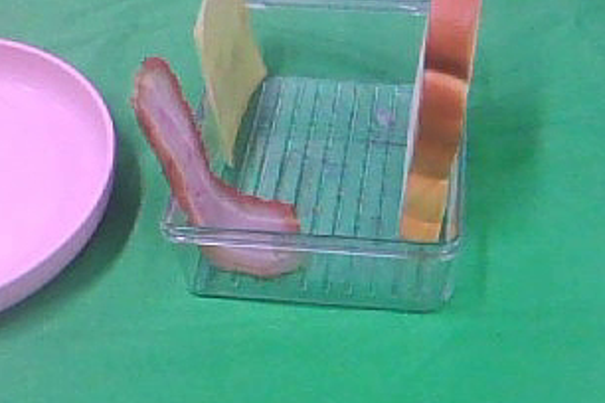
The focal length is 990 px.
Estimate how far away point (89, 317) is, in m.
0.45
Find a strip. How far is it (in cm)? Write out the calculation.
Pixel: (212, 204)
Opposite edges: (132, 98), (285, 273)
Span in the image = √((285 − 132)² + (273 − 98)²) = 232 px
Actual span ≈ 10.2 cm
Depth = focal length × actual span ÷ span in the image = 990 × 10.2 ÷ 232 = 43.5 cm
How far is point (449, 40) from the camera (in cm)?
40.0
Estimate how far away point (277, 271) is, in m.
0.46
